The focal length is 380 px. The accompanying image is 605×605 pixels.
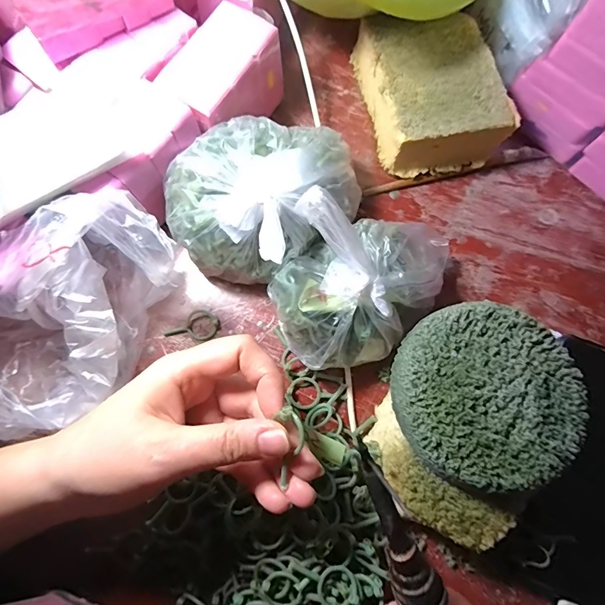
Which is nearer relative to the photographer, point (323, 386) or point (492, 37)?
point (323, 386)

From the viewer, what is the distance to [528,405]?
0.209 metres

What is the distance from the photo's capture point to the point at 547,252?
0.301 metres

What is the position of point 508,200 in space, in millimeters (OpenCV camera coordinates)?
(167, -82, 312)

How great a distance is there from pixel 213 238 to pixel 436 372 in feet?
0.514

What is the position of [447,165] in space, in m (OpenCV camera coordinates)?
(0.115, -0.109, 0.306)

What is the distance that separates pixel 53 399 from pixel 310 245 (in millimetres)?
205

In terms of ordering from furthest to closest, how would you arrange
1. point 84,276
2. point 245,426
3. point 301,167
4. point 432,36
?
point 432,36, point 301,167, point 84,276, point 245,426

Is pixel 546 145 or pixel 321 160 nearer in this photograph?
pixel 321 160

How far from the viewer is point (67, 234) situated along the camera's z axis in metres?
0.200

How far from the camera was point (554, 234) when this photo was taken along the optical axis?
30.5cm

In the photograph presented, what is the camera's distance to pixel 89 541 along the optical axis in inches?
9.47

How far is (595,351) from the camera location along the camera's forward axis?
0.269 meters

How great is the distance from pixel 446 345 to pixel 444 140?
15.1cm

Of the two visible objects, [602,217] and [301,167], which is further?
[602,217]

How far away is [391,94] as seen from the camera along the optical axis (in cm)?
28.3

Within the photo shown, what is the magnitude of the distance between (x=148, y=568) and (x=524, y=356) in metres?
0.264

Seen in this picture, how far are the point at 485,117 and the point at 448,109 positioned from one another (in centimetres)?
2.6

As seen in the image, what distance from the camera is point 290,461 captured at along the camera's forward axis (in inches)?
7.47

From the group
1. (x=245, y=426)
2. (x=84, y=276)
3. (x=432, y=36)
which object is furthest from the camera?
(x=432, y=36)

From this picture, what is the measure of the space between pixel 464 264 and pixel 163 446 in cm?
24.6

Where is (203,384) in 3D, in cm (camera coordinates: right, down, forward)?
(-5.4, 4.4, 20.3)

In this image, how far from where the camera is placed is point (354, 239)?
0.212 metres
